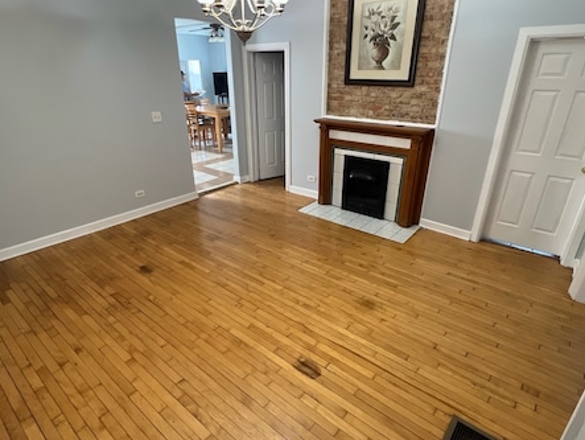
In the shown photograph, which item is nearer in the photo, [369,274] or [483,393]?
[483,393]

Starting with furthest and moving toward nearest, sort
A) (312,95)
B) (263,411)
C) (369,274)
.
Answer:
(312,95), (369,274), (263,411)

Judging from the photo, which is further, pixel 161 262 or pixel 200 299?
pixel 161 262

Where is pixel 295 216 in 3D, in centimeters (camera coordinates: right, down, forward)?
(3, -5, 438)

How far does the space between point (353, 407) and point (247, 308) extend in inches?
43.6

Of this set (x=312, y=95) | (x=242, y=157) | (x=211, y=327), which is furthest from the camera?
(x=242, y=157)

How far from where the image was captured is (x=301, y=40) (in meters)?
4.25

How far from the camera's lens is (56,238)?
3.63 metres

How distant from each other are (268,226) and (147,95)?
2123 mm

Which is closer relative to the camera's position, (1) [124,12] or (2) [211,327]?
(2) [211,327]

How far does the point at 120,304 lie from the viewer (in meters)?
2.72

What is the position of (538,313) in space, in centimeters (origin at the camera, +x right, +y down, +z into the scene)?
(191, 73, 266)

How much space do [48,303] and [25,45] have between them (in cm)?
233

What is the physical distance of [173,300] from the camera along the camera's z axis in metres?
2.77

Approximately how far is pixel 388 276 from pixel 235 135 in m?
3.36

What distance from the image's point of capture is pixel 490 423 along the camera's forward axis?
184 cm

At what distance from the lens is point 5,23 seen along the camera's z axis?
289 centimetres

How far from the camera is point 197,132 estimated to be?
7.98 metres

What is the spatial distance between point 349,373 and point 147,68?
12.6 feet

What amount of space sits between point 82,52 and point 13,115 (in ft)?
2.98

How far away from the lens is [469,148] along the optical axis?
137 inches

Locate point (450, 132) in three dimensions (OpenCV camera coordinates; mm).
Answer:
(1644, -905, 3534)

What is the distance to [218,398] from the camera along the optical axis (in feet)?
6.40
